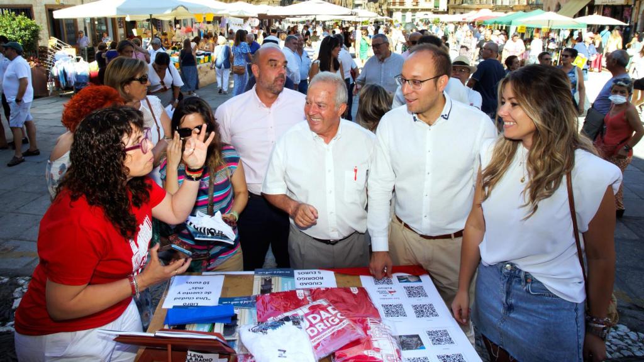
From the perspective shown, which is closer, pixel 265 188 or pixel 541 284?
pixel 541 284

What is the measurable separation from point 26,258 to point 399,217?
3.83 metres

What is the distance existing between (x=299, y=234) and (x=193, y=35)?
24185 mm

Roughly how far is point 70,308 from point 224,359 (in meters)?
0.63

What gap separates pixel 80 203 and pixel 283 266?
2.14 meters

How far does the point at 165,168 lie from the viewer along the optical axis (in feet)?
9.23

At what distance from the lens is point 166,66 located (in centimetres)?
769

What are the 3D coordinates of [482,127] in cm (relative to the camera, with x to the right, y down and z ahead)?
(93, -31, 256)

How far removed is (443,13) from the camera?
77.8 m

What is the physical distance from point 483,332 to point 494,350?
0.09 metres

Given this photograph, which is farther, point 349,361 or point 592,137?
point 592,137

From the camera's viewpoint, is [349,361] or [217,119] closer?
[349,361]

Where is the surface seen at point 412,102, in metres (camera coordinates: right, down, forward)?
(0.52, -0.45, 2.52)

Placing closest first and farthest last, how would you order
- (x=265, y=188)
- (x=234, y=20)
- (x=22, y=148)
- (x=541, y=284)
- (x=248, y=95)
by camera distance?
(x=541, y=284), (x=265, y=188), (x=248, y=95), (x=22, y=148), (x=234, y=20)

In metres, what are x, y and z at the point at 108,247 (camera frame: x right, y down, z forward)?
(-0.86, 0.27, 1.78)

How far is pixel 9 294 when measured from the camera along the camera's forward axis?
3811 millimetres

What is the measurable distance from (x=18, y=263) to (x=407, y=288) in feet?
13.1

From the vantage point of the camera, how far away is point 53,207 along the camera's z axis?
1.73 metres

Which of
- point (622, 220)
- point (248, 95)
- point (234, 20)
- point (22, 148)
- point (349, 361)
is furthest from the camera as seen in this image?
point (234, 20)

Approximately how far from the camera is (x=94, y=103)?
8.95 feet

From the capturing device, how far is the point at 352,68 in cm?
962

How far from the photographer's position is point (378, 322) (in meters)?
1.82

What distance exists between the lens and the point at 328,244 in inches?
112
